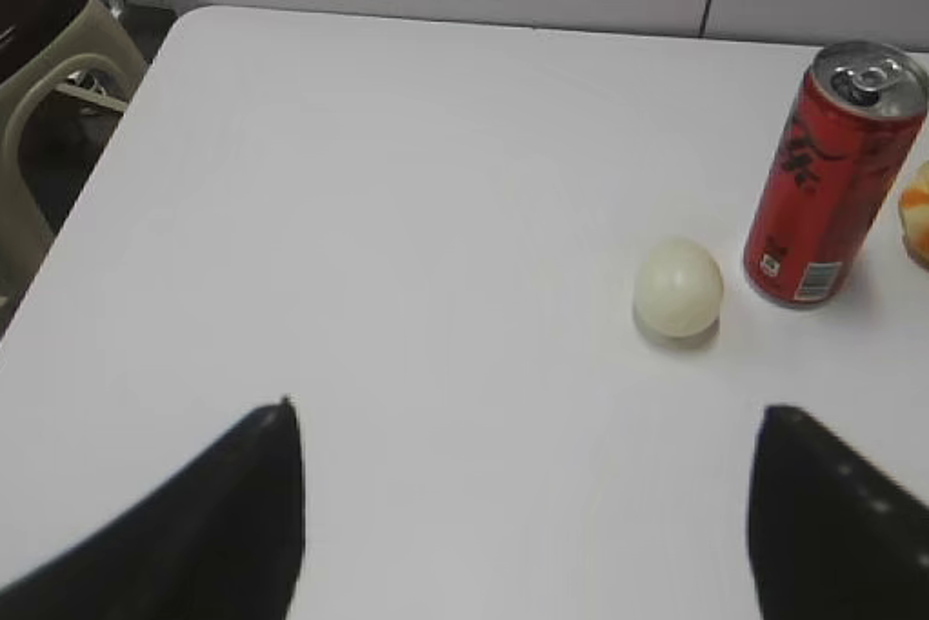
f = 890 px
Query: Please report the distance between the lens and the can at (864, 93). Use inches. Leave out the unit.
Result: 15.7
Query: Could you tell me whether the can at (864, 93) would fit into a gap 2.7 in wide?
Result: yep
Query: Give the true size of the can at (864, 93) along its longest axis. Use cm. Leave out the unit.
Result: 14.3
